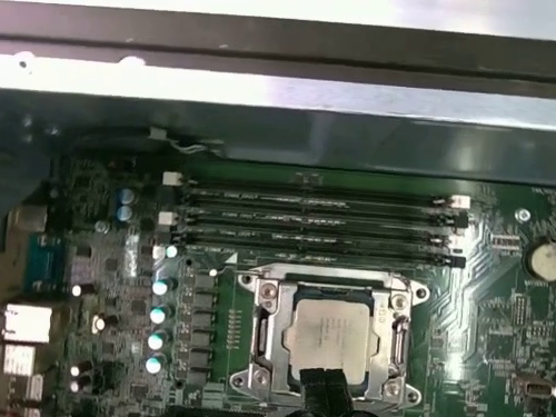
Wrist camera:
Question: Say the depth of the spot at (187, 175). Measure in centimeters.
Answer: 23.4 cm

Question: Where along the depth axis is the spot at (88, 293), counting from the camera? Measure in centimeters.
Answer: 23.9 cm

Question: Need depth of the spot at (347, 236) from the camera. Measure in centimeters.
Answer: 23.5 cm

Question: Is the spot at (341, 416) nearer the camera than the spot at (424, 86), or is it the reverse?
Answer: the spot at (424, 86)

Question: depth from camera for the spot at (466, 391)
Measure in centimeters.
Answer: 23.1 cm

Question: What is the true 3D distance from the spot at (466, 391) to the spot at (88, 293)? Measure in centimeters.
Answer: 21.0 cm

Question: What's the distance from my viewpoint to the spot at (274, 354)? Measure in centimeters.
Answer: 22.9 cm

